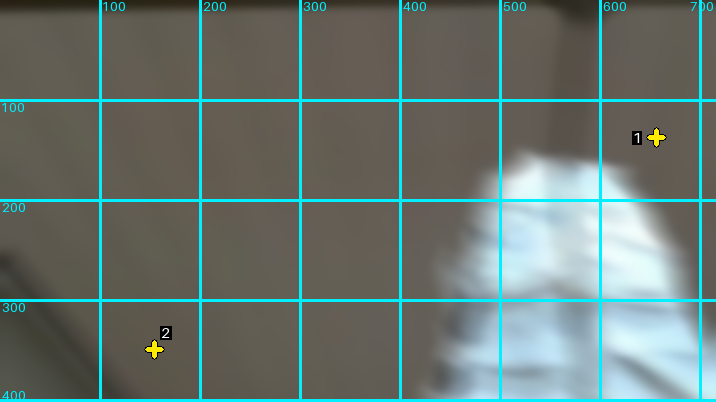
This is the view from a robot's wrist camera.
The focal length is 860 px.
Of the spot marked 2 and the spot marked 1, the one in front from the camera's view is the spot marked 1.
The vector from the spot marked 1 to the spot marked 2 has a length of 508 mm.
